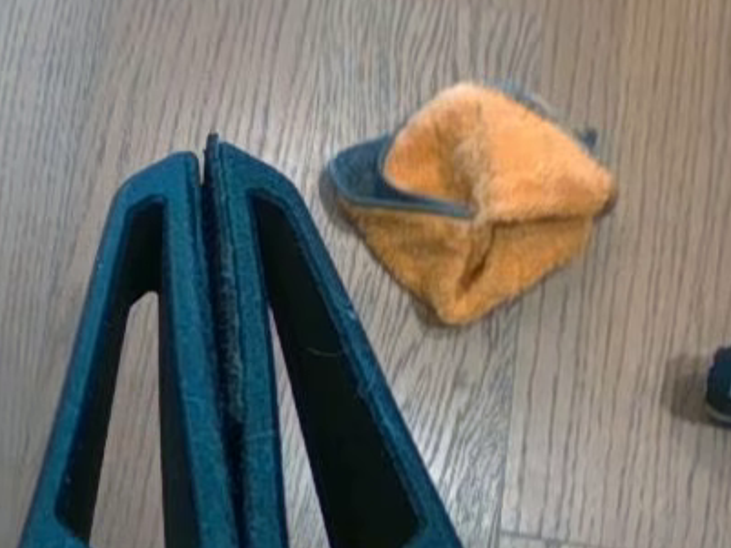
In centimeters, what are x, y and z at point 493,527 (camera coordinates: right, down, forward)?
(6.2, 13.1, 64.7)

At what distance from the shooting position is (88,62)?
0.65 m

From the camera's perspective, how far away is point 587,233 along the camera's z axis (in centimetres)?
65.8

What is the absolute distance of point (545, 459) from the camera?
2.166ft

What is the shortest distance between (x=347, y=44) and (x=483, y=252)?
0.15 metres

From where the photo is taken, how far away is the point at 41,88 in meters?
0.64

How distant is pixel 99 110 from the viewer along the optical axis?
64.4 centimetres

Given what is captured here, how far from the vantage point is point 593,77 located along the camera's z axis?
0.71m

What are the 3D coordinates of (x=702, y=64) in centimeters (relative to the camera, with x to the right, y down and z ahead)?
(18.8, -12.3, 73.0)

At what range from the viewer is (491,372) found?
66.4 centimetres

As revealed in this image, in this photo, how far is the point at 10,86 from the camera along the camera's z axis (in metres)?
0.64

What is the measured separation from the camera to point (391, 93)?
0.68m

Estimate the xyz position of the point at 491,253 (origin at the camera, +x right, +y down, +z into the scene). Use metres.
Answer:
(0.061, -0.012, 0.638)
